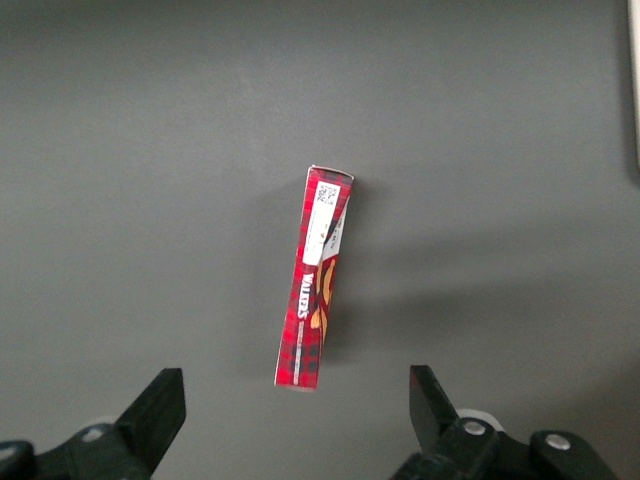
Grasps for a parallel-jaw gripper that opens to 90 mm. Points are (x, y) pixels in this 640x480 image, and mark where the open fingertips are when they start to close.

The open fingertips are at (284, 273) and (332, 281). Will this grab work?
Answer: Yes

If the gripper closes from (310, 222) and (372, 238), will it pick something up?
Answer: No

